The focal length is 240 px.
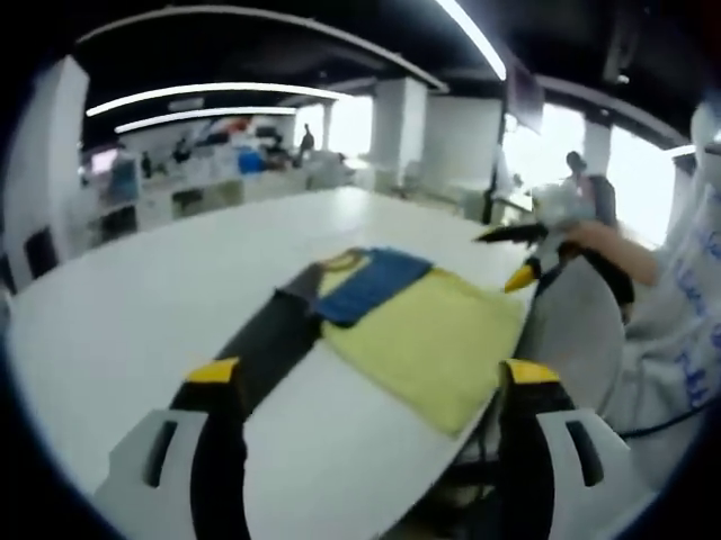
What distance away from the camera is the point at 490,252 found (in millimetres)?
713

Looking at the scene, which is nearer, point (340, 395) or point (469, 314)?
point (340, 395)

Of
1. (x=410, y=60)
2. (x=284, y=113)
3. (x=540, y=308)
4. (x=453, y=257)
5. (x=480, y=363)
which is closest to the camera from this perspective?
(x=480, y=363)

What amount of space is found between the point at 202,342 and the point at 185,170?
87.24 inches

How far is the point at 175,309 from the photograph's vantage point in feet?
1.126

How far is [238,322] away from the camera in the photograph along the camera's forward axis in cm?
35.4

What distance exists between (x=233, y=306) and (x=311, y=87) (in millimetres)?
5921

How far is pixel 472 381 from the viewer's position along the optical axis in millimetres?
282

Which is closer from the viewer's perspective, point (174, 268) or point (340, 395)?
point (340, 395)

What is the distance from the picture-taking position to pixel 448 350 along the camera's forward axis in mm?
339

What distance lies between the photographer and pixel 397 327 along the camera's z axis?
0.382m

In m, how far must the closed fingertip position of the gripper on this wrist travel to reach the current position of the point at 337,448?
0.166

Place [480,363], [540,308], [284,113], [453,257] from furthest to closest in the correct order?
1. [284,113]
2. [453,257]
3. [540,308]
4. [480,363]

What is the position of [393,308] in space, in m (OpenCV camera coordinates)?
(0.044, 0.082, 0.428)

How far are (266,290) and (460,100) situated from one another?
5.585 metres

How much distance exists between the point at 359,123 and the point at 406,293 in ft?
18.349

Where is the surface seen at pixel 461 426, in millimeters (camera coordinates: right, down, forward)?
(110, 195, 222)

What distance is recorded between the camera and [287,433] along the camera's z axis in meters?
0.204

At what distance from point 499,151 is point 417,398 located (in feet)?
4.099

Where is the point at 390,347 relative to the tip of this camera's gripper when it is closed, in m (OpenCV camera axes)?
(0.034, 0.074, 0.217)

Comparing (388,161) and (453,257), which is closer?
(453,257)

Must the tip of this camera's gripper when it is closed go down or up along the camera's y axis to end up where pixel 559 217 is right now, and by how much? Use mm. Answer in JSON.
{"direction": "up", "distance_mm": 115}

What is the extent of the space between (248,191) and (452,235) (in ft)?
7.025

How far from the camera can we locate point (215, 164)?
1.912 m

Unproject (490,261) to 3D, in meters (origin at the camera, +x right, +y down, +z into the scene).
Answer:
(0.363, -0.006, 0.655)

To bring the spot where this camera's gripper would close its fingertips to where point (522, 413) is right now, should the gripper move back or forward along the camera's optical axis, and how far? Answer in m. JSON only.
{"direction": "back", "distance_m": 0.063}

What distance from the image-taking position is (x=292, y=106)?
5605 millimetres
